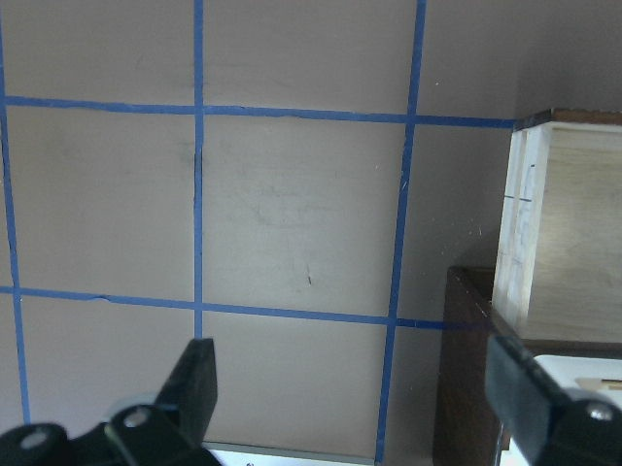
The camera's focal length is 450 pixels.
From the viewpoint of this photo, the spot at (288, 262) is 0.543 m away.
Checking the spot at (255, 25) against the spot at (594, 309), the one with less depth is the spot at (594, 309).
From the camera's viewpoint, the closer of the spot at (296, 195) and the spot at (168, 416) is the spot at (168, 416).
